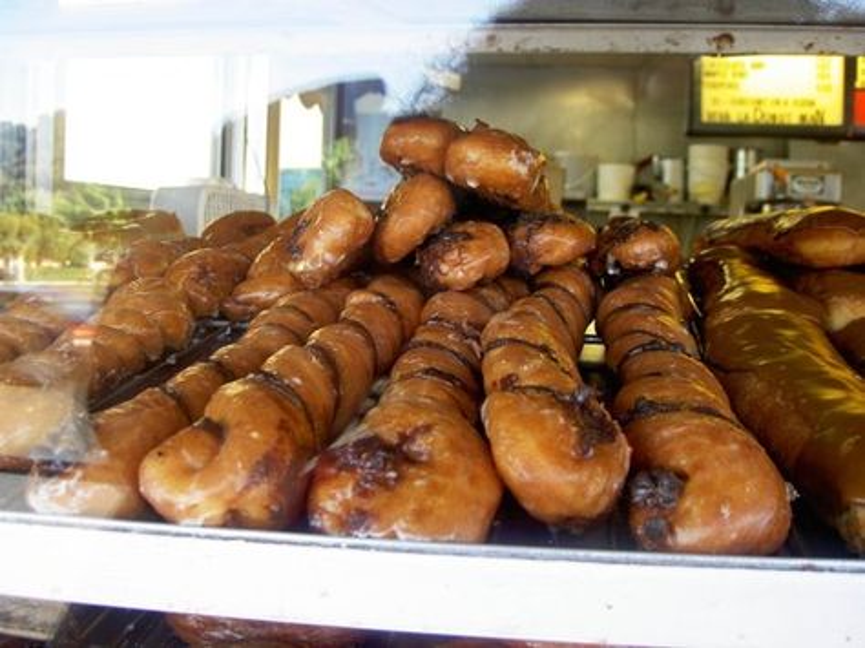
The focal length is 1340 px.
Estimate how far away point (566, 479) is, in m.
2.276
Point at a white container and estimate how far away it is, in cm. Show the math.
Location: (205, 203)
Edge pixels: (150, 205), (267, 201)
Apparent size = √((267 - 150)² + (205 - 201)²) = 117 px
True size ≈ 30.8 cm
Distance from the camera = focal length × true size / apparent size = 1340 × 30.8 / 117 = 352.8 cm
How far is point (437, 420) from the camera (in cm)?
233.2
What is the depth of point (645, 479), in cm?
230.1
